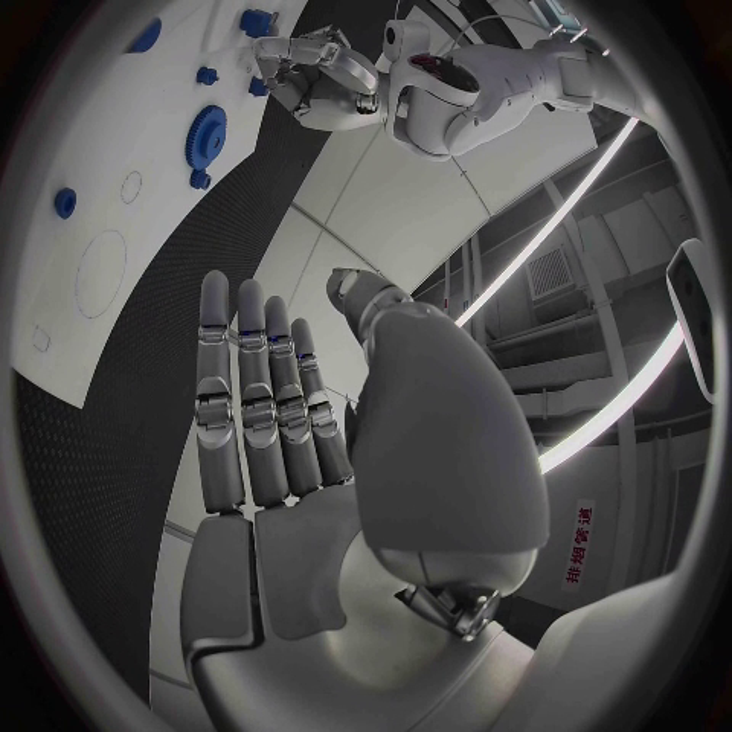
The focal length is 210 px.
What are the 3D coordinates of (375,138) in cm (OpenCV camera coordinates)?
(10.7, -122.3, 105.8)

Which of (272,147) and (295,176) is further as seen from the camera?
(295,176)

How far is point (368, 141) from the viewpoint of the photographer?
107.3 cm

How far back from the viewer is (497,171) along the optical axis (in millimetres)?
1040

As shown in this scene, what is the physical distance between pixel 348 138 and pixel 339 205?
0.423 metres

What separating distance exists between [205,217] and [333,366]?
1798mm

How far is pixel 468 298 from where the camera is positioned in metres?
2.951

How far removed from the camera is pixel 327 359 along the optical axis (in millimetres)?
1982

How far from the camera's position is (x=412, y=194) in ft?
4.292

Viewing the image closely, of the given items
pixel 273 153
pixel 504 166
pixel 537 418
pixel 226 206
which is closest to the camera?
pixel 226 206

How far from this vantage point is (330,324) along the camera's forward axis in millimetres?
1869

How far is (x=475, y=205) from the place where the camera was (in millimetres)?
1270

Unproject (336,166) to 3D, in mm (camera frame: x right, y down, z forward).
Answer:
(-167, -1123, 1193)

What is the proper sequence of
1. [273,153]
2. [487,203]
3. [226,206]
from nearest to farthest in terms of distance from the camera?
[226,206], [273,153], [487,203]

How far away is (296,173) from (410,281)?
4.489 ft

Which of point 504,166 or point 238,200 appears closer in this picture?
point 238,200

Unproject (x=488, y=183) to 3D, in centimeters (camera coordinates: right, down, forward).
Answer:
(96.1, -108.7, 112.8)

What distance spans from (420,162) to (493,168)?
0.557 meters

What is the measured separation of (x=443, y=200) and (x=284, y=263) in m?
1.340

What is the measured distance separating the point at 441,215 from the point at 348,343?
1.203m

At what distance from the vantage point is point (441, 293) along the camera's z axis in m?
4.016

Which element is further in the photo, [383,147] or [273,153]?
[383,147]

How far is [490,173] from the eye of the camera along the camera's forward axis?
3.505 feet
